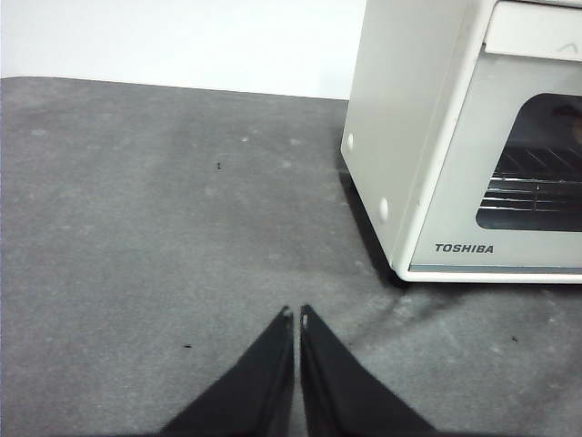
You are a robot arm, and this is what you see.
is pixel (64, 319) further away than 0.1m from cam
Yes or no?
yes

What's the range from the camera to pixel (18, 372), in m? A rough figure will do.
0.23

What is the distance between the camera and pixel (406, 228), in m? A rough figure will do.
0.27

